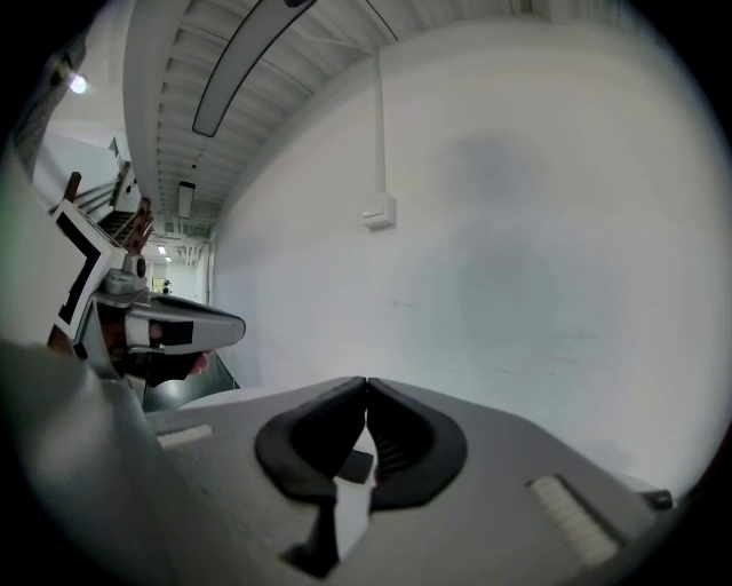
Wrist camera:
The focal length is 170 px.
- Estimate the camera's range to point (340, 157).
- 59.3 cm
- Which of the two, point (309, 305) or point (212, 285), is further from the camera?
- Point (212, 285)
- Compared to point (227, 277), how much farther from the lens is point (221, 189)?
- 30.1 cm
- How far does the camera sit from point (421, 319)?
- 41.7 cm
